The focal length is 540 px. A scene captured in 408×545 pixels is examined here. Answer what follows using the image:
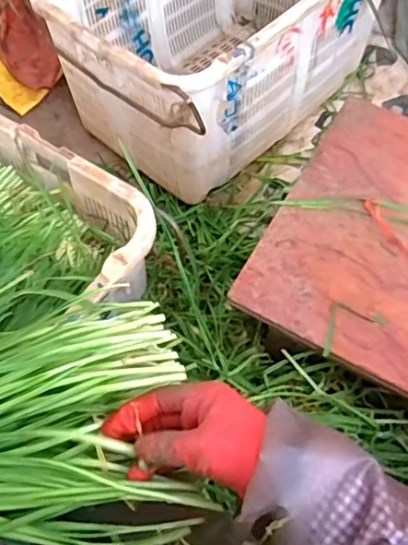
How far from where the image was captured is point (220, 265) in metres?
1.017

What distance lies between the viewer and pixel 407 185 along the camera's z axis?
755 mm

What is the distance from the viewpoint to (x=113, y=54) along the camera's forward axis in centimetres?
92.2

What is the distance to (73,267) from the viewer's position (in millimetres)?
710

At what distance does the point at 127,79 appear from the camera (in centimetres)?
96.5

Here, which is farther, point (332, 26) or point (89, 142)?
point (89, 142)

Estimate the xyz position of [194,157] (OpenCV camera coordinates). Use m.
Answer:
(-0.019, -0.220, 1.036)

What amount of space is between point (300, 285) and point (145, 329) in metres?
0.292

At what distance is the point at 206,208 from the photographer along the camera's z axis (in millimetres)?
1177

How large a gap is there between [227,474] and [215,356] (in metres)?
0.362

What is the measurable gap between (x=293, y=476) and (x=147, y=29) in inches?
50.10

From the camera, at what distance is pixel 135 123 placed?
1.078 m

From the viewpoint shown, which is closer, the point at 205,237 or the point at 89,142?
the point at 205,237

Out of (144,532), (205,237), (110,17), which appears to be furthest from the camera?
(110,17)

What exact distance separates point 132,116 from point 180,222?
0.785 ft

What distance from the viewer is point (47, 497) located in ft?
1.206

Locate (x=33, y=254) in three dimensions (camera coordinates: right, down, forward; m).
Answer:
(-0.228, -0.025, 0.706)

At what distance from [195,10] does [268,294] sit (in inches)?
43.34

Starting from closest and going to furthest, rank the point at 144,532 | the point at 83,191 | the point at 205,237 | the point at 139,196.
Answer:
the point at 144,532 < the point at 139,196 < the point at 83,191 < the point at 205,237

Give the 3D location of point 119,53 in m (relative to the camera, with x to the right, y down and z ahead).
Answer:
(-0.145, -0.372, 0.912)

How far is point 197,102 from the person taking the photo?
0.905 m

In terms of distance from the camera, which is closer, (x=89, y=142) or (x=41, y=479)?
(x=41, y=479)

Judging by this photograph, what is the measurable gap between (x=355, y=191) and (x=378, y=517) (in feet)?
1.560
